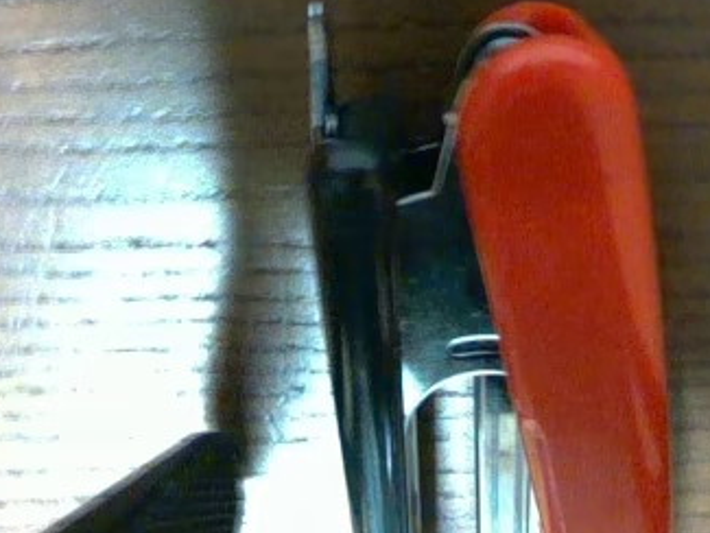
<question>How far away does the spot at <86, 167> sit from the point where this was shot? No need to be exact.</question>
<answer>Maybe 4 inches.</answer>
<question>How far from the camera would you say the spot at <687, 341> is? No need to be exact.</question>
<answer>It's 3 inches away.</answer>
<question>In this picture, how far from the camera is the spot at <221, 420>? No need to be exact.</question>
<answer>Its depth is about 4 inches.</answer>
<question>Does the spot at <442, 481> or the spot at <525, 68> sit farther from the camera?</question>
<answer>Looks like the spot at <442, 481>.</answer>
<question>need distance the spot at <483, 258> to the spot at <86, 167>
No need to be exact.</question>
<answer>Approximately 2 inches.</answer>
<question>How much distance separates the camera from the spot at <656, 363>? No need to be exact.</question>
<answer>About 3 inches from the camera.</answer>
